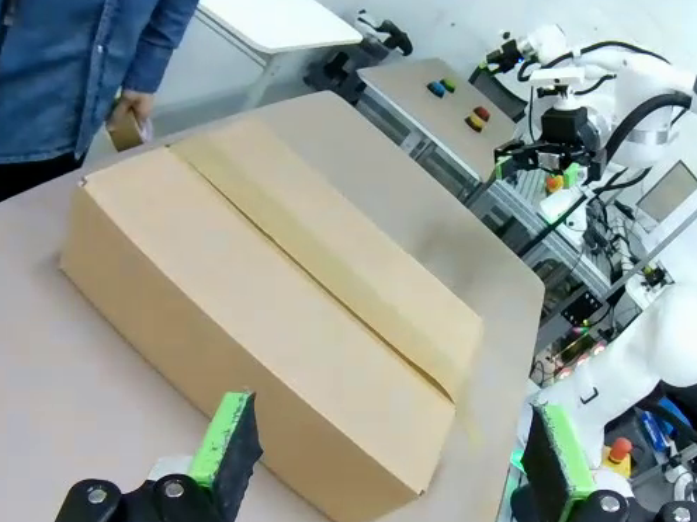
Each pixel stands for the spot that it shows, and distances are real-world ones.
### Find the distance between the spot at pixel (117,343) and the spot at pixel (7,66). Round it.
33 cm

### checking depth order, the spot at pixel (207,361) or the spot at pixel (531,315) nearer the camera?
the spot at pixel (207,361)

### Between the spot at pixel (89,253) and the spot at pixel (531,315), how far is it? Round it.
73 cm

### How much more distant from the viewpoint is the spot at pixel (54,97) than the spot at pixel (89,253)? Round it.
11 cm

